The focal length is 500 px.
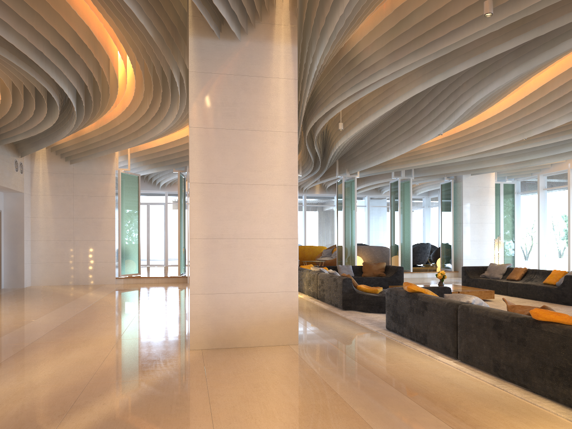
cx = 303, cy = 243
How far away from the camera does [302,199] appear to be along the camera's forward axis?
77.4ft

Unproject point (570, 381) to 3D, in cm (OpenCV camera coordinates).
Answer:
(187, 97, 348)

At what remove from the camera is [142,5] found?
500 cm

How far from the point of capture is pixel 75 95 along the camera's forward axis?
8.52 m

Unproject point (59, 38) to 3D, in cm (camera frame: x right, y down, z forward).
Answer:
(-313, -262, 635)

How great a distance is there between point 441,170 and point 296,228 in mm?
11720

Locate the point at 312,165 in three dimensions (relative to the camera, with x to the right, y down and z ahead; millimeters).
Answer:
(290, -2397, 15327)

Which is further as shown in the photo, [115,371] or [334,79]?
[334,79]

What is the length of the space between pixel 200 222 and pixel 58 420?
8.84 ft

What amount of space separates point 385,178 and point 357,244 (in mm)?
4538

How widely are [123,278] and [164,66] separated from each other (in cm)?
930

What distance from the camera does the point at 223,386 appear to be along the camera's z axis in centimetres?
415

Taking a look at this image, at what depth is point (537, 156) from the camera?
13.5 metres

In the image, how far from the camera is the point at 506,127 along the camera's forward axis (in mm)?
11051

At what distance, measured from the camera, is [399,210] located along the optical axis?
1677 centimetres

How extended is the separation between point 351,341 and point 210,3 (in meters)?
4.09

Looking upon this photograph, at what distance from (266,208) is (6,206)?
10.9 metres

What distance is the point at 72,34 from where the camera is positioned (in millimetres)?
6448

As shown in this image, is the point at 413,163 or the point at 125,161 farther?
the point at 125,161

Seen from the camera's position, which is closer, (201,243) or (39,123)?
(201,243)

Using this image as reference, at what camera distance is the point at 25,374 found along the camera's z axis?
14.9 ft

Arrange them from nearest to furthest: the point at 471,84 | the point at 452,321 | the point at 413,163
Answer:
the point at 452,321 < the point at 471,84 < the point at 413,163

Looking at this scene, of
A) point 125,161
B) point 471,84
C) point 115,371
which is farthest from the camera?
point 125,161
